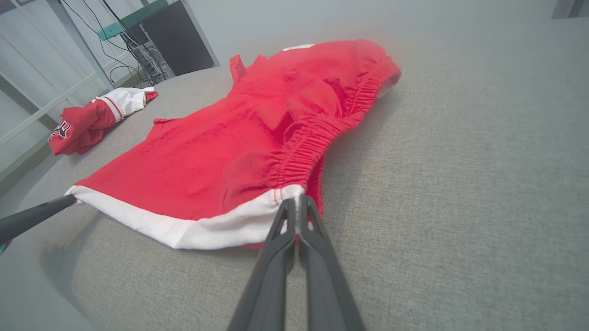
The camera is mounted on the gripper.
Question: Which sits in front relative to the camera, point (x=94, y=265) or point (x=514, y=191)?
Answer: Point (x=514, y=191), it seems.

Question: I'd like the distance from the camera to point (x=521, y=193). Answer in cm.
Answer: Looks like 12.2 centimetres.

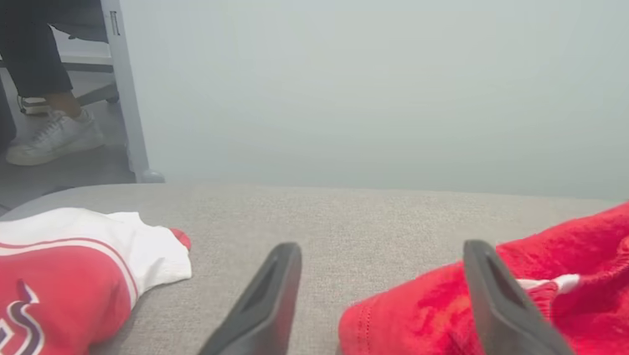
Question: Which sits in front relative to the camera, point (x=539, y=341) or point (x=213, y=180)?
Answer: Point (x=539, y=341), it seems.

Question: I'd like the distance from the camera to point (x=139, y=311). Answer in cm.
Answer: Looks like 28.4 centimetres.

